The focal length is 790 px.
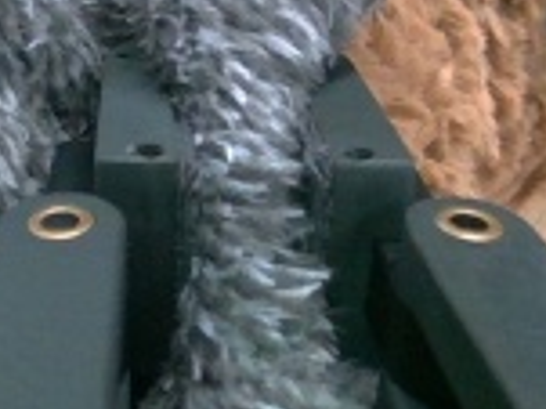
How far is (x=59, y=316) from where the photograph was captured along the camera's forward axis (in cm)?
6.3

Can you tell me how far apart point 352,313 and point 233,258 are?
14 mm

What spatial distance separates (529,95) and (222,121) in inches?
4.90

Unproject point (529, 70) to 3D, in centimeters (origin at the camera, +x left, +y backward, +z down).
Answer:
(-6.0, -19.2, -3.2)

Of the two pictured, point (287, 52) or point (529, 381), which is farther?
point (287, 52)

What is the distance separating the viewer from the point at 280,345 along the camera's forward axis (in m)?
0.08

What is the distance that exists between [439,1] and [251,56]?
0.09 meters

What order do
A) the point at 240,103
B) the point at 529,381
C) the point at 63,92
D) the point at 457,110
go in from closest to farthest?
the point at 529,381 < the point at 240,103 < the point at 63,92 < the point at 457,110

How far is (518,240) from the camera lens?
7.9cm

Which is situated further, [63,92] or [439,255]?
[63,92]

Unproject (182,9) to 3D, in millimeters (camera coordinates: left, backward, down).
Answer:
(11, -95, -24)

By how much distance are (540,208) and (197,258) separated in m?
0.18

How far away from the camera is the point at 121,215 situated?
0.255 ft

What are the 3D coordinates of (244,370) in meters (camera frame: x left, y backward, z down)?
(0.003, -0.082, 0.017)

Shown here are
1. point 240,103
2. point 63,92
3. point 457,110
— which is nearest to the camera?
point 240,103

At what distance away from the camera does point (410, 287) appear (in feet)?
0.26

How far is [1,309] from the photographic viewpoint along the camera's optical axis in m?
0.06

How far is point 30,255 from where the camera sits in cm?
7.1

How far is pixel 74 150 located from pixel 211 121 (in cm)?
2.0

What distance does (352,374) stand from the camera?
86 mm

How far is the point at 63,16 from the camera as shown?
0.372 ft

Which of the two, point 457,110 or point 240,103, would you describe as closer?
point 240,103

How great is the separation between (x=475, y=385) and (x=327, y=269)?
0.086 ft
